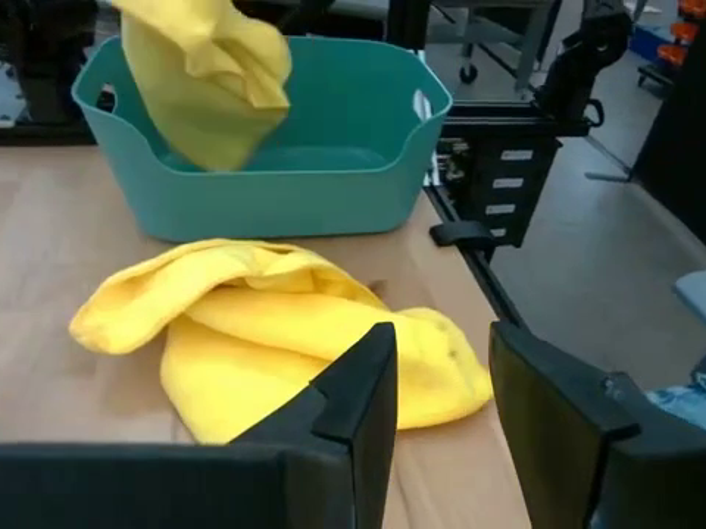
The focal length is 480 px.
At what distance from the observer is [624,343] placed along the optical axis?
139.0 centimetres

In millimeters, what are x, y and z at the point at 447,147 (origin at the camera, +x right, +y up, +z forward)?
(125, 153, 617)

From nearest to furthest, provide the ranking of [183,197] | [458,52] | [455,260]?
[183,197], [455,260], [458,52]

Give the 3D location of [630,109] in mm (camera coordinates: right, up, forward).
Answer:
(1800, 1010, 2930)

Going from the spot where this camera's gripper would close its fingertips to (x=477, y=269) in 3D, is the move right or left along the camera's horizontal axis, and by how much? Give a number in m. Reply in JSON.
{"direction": "right", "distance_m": 0.089}

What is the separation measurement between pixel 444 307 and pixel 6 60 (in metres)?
0.464

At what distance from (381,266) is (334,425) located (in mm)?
342

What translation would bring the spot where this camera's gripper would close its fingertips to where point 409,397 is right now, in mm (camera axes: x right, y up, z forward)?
(14, -60, 175)

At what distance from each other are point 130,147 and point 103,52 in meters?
0.123

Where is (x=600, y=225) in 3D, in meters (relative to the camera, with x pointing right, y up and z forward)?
(1.025, 0.162, 1.880)

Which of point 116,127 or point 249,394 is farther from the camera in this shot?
point 116,127

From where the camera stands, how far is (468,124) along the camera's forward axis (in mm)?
597

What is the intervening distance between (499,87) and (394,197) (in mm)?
2887

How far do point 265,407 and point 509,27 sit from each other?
2.995 meters

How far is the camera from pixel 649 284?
1.613 metres

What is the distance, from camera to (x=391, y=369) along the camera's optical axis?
0.306 feet

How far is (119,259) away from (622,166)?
8.260 feet

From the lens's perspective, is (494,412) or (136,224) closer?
(494,412)

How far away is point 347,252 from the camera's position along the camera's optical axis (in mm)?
414

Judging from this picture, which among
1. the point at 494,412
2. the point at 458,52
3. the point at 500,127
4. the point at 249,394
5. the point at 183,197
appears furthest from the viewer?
the point at 458,52

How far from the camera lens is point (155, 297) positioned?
295 millimetres

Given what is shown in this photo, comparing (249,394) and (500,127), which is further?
(500,127)

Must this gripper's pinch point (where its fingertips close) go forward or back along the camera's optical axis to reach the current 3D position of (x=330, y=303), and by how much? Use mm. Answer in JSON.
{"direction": "forward", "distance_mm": 204}

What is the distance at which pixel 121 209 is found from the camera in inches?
17.37

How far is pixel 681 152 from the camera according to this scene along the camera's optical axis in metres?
1.863

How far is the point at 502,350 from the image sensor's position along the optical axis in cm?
9.2

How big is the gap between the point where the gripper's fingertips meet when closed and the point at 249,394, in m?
0.185
